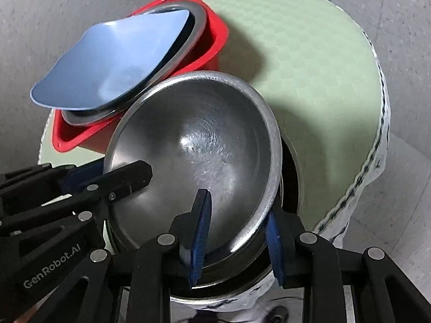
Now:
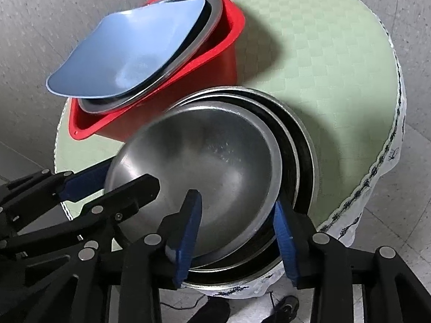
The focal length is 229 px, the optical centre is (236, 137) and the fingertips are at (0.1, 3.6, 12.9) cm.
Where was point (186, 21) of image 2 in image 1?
[170, 33]
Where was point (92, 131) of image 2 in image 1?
[76, 143]
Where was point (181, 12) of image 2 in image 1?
[165, 23]
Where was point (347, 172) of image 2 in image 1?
[331, 183]
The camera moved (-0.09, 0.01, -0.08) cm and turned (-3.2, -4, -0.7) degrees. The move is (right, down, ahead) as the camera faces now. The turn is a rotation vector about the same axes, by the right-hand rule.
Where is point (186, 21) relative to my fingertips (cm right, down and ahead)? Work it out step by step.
In image 1: (170, 33)
Lens distortion: too large to triangulate
Depth ≈ 23.1 cm
Right of the camera ≈ -5.7 cm
Down from the camera ≈ -13.2 cm
From the fingertips = (right, down, depth) - fingertips = (-5.7, -13.2, 23.1) - (0.1, 3.6, 12.9) = (-5.8, -16.8, 10.2) cm
Between the fingers? no
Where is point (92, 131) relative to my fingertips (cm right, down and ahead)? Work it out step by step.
In image 1: (76, 143)
Lens distortion: too large to triangulate
Depth ≈ 18.7 cm
Right of the camera ≈ -13.8 cm
Down from the camera ≈ -0.6 cm
From the fingertips = (right, down, depth) - fingertips = (-13.8, -0.6, 18.7) - (0.1, 3.6, 12.9) = (-13.9, -4.2, 5.8) cm
Between the fingers? no
